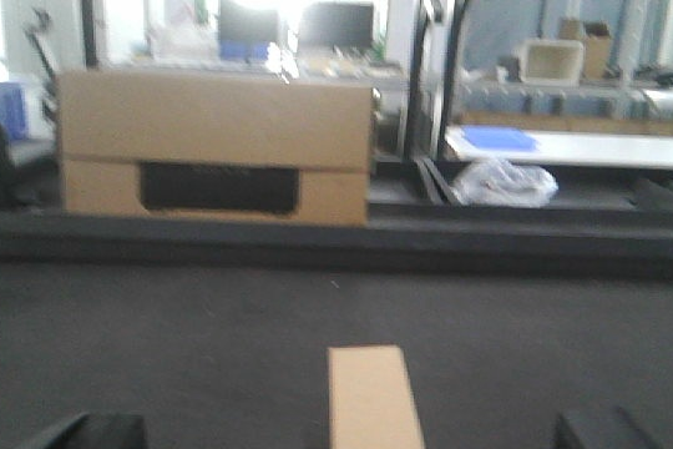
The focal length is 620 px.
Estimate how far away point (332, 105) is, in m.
0.900
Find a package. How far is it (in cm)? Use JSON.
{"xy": [494, 181], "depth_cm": 163.1}
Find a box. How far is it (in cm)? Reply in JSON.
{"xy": [190, 144], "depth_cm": 90.3}
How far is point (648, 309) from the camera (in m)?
0.898
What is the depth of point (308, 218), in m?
0.958
